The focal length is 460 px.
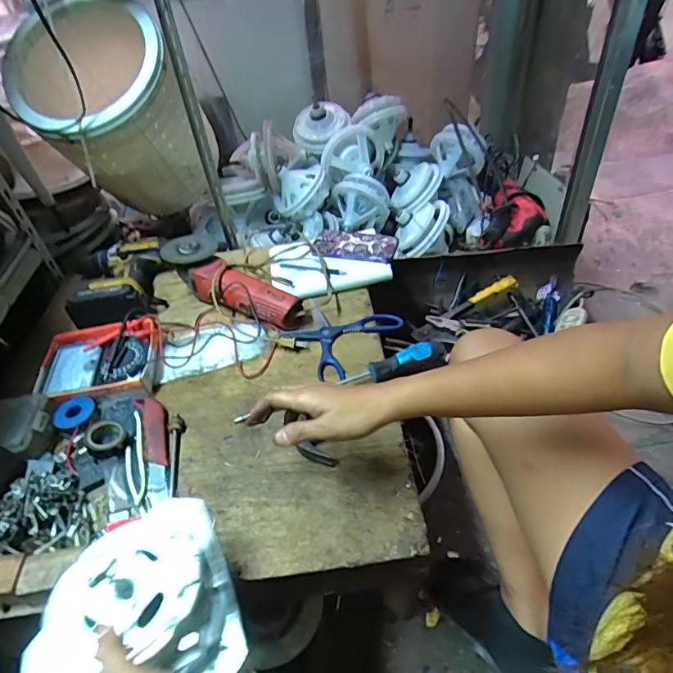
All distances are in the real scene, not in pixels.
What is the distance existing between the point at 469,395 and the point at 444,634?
1.579 ft

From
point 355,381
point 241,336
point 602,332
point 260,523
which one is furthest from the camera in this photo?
point 241,336

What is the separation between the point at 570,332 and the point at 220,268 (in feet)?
1.84

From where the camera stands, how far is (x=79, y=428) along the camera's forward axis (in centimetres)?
63.8

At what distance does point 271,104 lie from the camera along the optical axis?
4.332ft

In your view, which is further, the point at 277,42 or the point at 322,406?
the point at 277,42

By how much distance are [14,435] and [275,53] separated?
108.0 centimetres

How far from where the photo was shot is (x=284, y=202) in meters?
1.10

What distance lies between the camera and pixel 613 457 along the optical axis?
1.723 feet

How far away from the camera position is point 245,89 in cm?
127.5

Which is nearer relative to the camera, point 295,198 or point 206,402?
point 206,402

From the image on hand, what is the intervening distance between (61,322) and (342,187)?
2.160 ft

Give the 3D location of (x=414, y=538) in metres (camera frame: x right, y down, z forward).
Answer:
(0.084, 0.218, 0.501)

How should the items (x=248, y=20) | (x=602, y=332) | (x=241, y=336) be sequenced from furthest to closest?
1. (x=248, y=20)
2. (x=241, y=336)
3. (x=602, y=332)

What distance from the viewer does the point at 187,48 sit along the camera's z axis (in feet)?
3.52

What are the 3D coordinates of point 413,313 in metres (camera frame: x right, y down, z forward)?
(0.174, -0.053, 1.053)

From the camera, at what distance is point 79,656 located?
1.132 feet

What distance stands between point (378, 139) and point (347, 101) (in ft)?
1.36

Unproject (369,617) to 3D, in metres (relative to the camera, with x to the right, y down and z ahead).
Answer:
(0.052, 0.440, 0.726)

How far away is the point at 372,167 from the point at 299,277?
0.45 m

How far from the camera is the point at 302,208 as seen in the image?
1.10 meters

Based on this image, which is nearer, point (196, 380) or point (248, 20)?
point (196, 380)

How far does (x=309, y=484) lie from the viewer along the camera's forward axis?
56.0 cm
